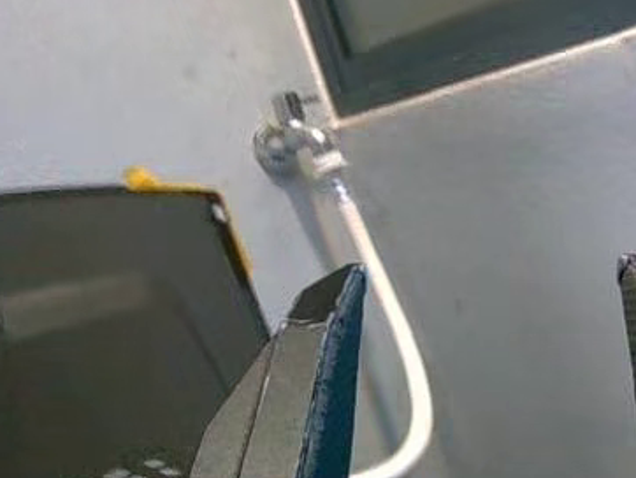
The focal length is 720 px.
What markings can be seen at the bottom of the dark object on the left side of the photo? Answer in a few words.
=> small whitish patches
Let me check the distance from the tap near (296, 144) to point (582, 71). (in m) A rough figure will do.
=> 0.30
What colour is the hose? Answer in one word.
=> White
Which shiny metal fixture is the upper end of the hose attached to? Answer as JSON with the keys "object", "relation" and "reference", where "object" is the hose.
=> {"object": "hose", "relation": "attached to", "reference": "tap"}
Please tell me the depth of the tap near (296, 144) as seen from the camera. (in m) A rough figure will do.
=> 0.75
